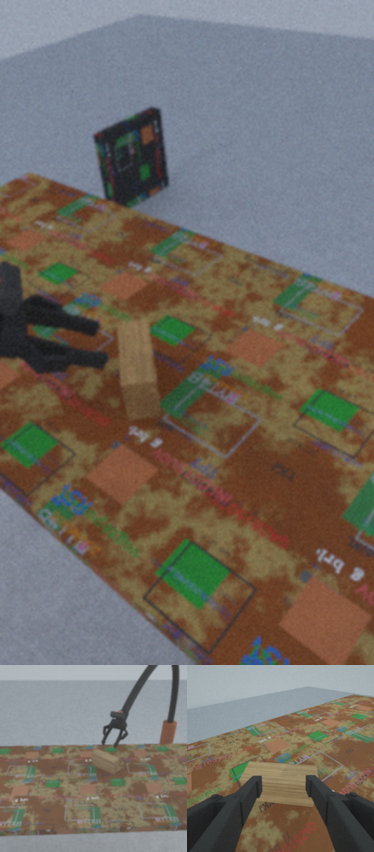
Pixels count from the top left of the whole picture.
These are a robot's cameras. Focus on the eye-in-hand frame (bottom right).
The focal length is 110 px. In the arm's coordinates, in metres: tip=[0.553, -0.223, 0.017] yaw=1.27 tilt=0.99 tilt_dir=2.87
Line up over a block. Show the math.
Block: pixel (281, 782)
Where the gripper would land, going straight down: (286, 814)
Error right in the image: about -0.004 m
Error up in the image: about 0.023 m
Image right, in the arm's axes = (cos(yaw), sin(yaw)) = (cos(1.27), sin(1.27)) = (0.296, 0.955)
Image up, in the arm's axes = (-sin(yaw), cos(yaw)) = (-0.955, 0.296)
Move = error right * image right + error up * image up = -0.004 * (0.296, 0.955) + 0.023 * (-0.955, 0.296) = (-0.023, 0.003) m
Target = tip + move = (0.553, -0.223) + (-0.023, 0.003) = (0.530, -0.220) m
Distance to move = sqrt((-0.023)^2 + 0.003^2) = 0.023 m
Already lined up (within 0.02 m)? 0.023 >= 0.02, so no
